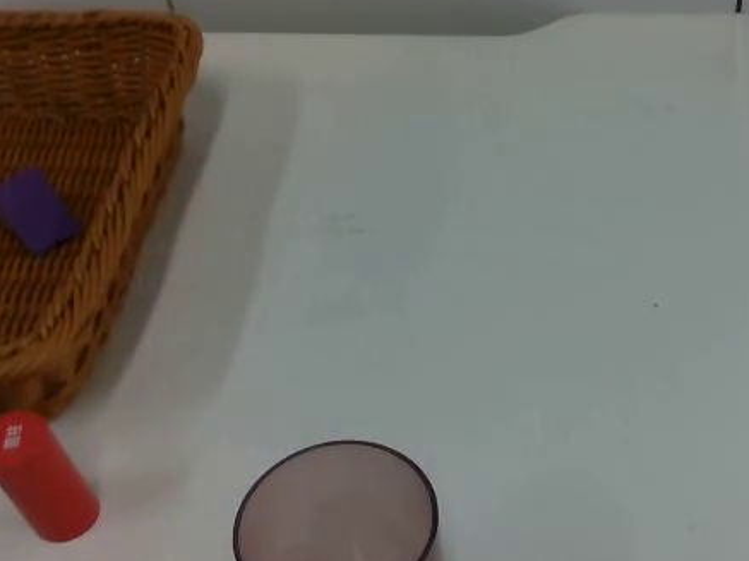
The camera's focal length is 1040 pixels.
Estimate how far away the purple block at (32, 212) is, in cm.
54.6
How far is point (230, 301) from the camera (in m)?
0.561
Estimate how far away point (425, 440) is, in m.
0.495
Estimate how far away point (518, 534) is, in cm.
45.9
